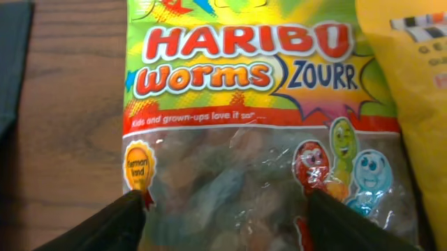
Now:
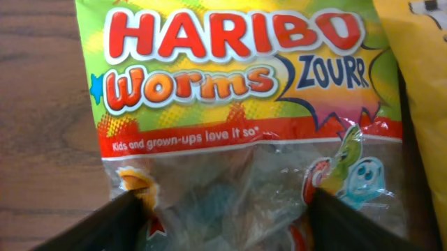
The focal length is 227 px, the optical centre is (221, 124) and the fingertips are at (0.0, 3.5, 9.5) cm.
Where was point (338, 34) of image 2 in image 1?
[329, 45]
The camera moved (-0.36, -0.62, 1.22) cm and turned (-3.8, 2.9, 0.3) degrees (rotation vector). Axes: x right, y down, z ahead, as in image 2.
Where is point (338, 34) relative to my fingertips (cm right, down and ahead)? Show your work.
Match in image 1: (329, 45)
Lens distortion: small
With the camera's turn undone = (329, 45) rotated by (3.8, -2.9, -0.3) degrees = (317, 29)
Parallax in x = 317 - 338 = -21 px
Pixels from centre = 317 - 221 = 96 px
Depth = (focal length * move right - pixels from centre * move ahead) / parallax = (227 * (-0.36) - 96 * 1.22) / (-21) = (-81.72 - 117.12) / (-21) = -198.84 / (-21) = 9.5 cm
Right of the camera = (x - centre x) * depth / focal length = (338 - 221) * 9.5 / 227 = 4.9 cm
Down from the camera = (y - centre y) * depth / focal length = (34 - 124) * 9.5 / 227 = -3.8 cm
From the fingertips = (right, down, depth) - fingertips = (4.9, -3.8, 9.5) - (0.0, 3.5, 9.5) = (4.9, -7.3, 0.0) cm
Between the fingers? no
